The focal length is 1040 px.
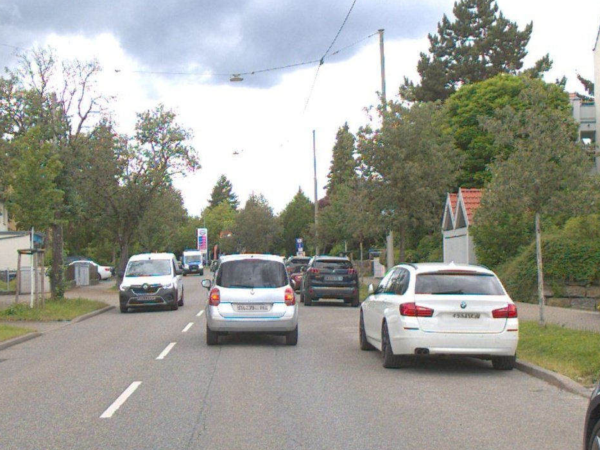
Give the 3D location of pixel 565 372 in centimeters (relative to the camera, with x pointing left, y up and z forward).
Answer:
(-355, -188, 1395)

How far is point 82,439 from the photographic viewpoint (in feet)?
29.6

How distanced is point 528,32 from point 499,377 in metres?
54.1

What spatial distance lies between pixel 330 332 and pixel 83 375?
8.34 m

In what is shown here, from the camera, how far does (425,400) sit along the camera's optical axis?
11516mm

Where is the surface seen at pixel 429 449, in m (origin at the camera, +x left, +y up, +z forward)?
(-1.06, -1.74, 8.47)

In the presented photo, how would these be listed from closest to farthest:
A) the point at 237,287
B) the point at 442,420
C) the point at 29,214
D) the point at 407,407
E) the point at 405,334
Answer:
the point at 442,420, the point at 407,407, the point at 405,334, the point at 237,287, the point at 29,214

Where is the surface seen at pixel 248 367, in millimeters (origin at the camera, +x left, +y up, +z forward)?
(733, -1936, 14713)

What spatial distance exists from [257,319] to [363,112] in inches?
644

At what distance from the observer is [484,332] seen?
1411 cm

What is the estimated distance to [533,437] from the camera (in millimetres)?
9188

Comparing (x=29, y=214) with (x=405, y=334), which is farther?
(x=29, y=214)

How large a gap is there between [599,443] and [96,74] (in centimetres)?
3057

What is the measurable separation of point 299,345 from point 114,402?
6.88 meters

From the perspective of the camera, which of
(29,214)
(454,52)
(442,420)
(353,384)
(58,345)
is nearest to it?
(442,420)

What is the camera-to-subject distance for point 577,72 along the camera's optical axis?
2658 inches

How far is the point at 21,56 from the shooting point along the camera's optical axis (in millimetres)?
33873

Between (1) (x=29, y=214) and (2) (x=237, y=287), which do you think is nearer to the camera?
(2) (x=237, y=287)

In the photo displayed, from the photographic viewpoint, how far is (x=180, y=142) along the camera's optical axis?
5195cm

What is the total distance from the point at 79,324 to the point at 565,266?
50.4 feet

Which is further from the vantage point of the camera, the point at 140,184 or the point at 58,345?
the point at 140,184

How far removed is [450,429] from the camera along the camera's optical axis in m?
9.59

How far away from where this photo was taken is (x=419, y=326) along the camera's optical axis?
46.3 ft
